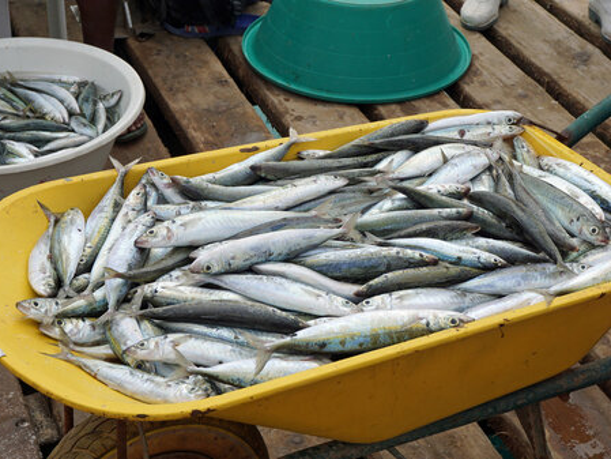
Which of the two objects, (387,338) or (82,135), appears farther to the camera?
(82,135)

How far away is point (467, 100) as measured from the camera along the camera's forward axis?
4.08 metres

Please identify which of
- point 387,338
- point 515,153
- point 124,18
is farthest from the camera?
point 124,18

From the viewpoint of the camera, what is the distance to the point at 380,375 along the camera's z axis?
5.43 ft

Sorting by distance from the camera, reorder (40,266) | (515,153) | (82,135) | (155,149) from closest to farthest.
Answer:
1. (40,266)
2. (515,153)
3. (82,135)
4. (155,149)

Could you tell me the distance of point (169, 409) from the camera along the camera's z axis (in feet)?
4.85

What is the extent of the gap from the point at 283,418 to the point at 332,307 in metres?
0.30

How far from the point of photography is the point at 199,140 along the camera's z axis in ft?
12.2

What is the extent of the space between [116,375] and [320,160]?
964 mm

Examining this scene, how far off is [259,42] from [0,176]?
183cm

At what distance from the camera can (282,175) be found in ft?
7.66

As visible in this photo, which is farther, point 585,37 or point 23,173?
point 585,37

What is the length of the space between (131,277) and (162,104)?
2.25 m

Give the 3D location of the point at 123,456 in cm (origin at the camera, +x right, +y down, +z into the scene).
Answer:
(-39, 48, 170)

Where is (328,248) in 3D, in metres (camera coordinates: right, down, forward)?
(0.06, 0.05, 2.02)

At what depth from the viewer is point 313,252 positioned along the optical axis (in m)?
2.01

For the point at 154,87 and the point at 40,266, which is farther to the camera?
the point at 154,87

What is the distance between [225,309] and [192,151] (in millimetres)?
1989

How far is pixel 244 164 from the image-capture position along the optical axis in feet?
7.70

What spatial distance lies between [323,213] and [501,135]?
73cm

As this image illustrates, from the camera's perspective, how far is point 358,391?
65.9 inches

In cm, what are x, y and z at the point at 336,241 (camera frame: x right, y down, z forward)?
(8, 3, 205)

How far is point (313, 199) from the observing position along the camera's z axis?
2.22 metres
